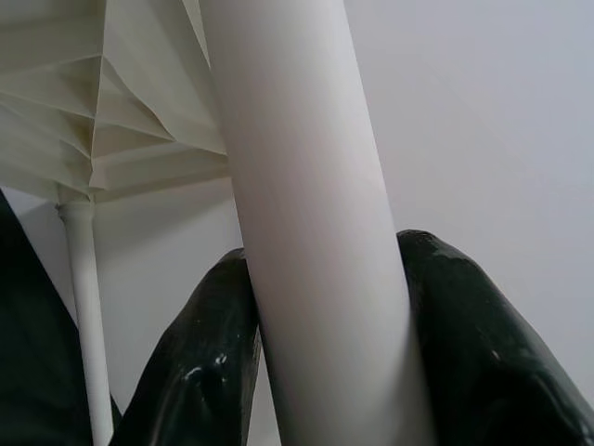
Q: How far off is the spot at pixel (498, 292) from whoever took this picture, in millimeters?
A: Approx. 63 mm
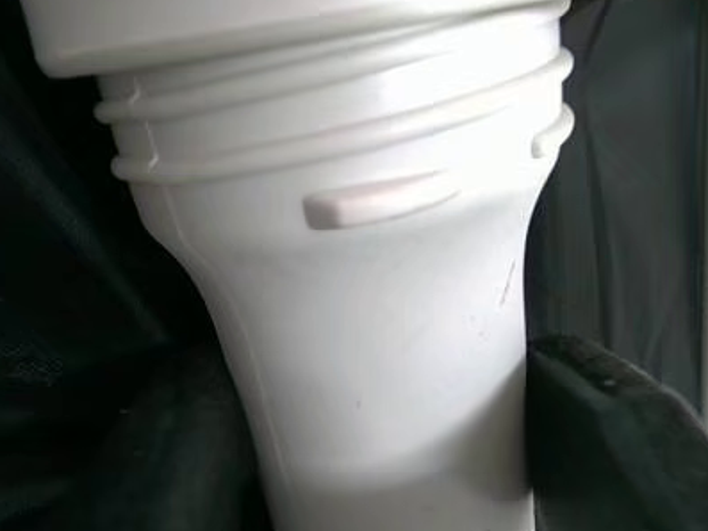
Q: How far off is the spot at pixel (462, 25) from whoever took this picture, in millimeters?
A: Approx. 63 mm
